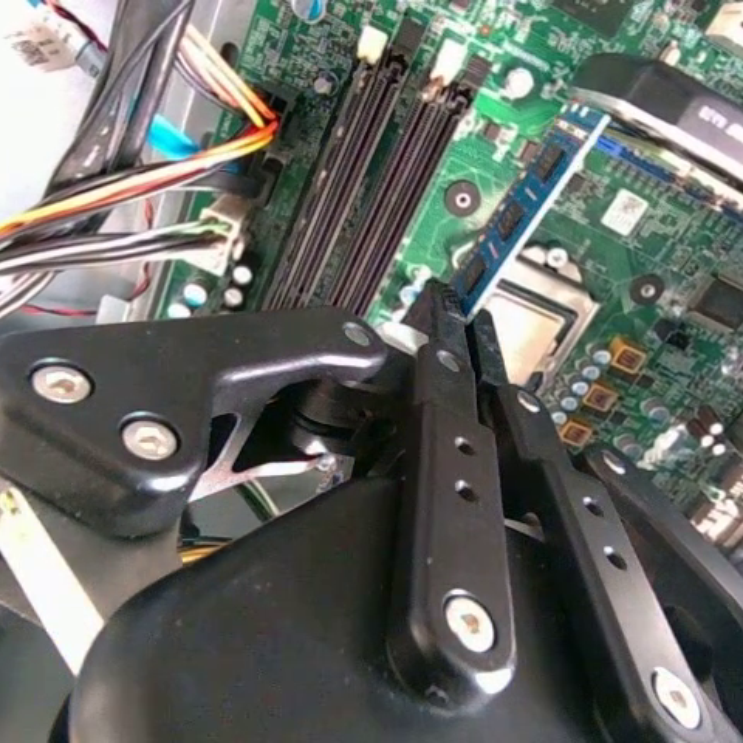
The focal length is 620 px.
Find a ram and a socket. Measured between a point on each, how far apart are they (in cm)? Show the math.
Ram: pixel (530, 203), depth ≈ 15.3 cm
Socket: pixel (530, 318), depth ≈ 21.8 cm
Gap in the image plane ≈ 2.7 cm
Depth gap = 21.8 - 15.3 = 6.5 cm
Total distance = √(gap in the image plane² + depth gap²) = √(2.7² + 6.5²) = 7.0 cm
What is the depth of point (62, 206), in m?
0.150
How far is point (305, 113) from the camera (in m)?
0.189
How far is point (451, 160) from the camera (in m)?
0.197
